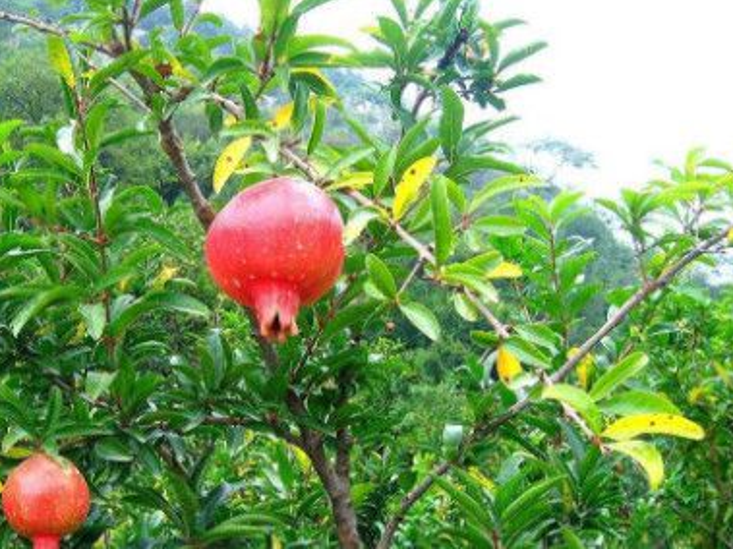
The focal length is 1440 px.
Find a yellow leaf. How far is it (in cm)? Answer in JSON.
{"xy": [654, 426], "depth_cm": 90.5}
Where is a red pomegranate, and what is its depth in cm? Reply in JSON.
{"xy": [277, 250], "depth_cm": 89.4}
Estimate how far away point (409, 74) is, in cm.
124.2
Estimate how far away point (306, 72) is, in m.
1.122
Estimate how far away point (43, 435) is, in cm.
114.6
